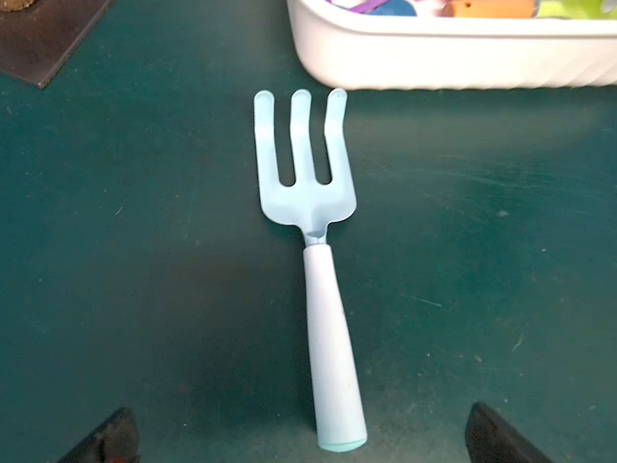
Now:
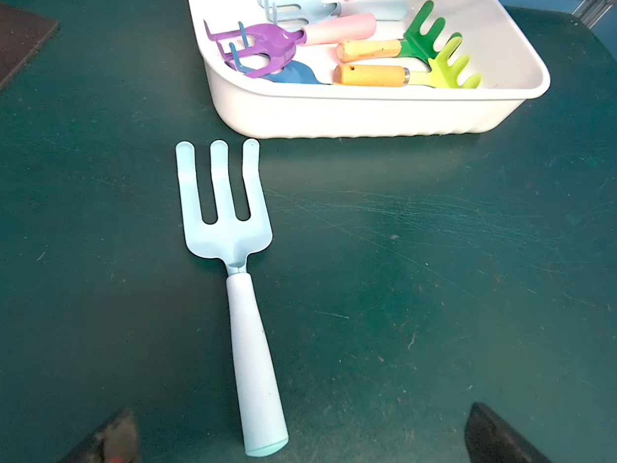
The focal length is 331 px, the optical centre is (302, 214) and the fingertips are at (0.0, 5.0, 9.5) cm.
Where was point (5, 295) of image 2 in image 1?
[87, 248]
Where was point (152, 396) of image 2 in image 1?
[221, 367]
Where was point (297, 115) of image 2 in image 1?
[394, 57]
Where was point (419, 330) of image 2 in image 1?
[529, 330]
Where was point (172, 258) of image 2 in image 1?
[246, 222]
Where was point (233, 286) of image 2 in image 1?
[311, 258]
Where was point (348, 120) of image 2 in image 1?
[455, 66]
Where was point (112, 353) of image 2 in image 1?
[184, 317]
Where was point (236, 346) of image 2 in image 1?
[312, 326]
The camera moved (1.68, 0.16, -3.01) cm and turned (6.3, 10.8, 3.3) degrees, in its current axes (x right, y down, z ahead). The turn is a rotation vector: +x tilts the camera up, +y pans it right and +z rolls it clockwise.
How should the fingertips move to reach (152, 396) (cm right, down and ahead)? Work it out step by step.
In image 1: (221, 367)
Lens distortion: small
Without the rotation = (221, 367) rotated by (-6.3, -10.8, -3.3) degrees = (155, 433)
Shift in y = 433 - 396 = 37 px
Pixels from centre = 433 - 214 = 219 px
Depth = (focal length × move down - pixels from centre × move ahead) / shift = (331 × 0.16 - 219 × (-3.01)) / 37 = (52.96 - (-659.19)) / 37 = 712.15 / 37 = 19.2 cm
Right of the camera ≈ -8.7 cm
Down from the camera ≈ 9.8 cm
Offset = (right, down, depth) - fingertips = (-8.7, 9.8, 19.2) - (0.0, 5.0, 9.5) = (-8.7, 4.8, 9.7) cm
Between the fingers? no
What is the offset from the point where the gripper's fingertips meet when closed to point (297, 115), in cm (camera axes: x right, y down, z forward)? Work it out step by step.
In image 1: (394, 57)
Lens distortion: small
Without the rotation = (394, 57) rotated by (-6.3, -10.8, -3.3) degrees = (319, 101)
Shift in x = 319 - 297 = 22 px
Pixels from centre = 319 - 302 = 17 px
Depth = (focal length × move right - pixels from centre × move ahead) / shift = (331 × 1.68 - 17 × (-3.01)) / 22 = (556.08 - (-51.17)) / 22 = 607.25 / 22 = 27.6 cm
Right of the camera ≈ -0.4 cm
Down from the camera ≈ -7.8 cm
Offset = (right, down, depth) - fingertips = (-0.4, -7.8, 27.6) - (0.0, 5.0, 9.5) = (-0.4, -12.8, 18.1) cm
Between the fingers? no
